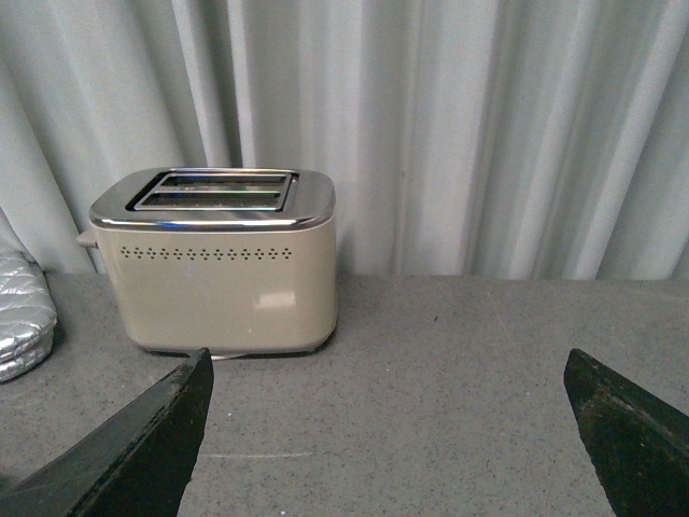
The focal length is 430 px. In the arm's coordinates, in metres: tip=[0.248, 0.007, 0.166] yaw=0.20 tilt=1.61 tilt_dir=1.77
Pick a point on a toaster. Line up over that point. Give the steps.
Toaster: pixel (219, 255)
Where the gripper would land: below the image
Offset right in the image ~ -0.135 m
Offset up in the image ~ 0.297 m
Image right, in the arm's axes = (cos(yaw), sin(yaw)) = (cos(0.20), sin(0.20)) = (0.980, 0.199)
Image up, in the arm's axes = (-sin(yaw), cos(yaw)) = (-0.199, 0.980)
Move = offset right * image right + offset up * image up = -0.135 * (0.980, 0.199) + 0.297 * (-0.199, 0.980) = (-0.191, 0.264) m
New position = tip + move = (0.248, 0.007) + (-0.191, 0.264) = (0.057, 0.271) m
Length of the move = sqrt((-0.191)**2 + 0.264**2) = 0.326 m
Lined up before moving (within 0.02 m)? 0.326 >= 0.02, so no
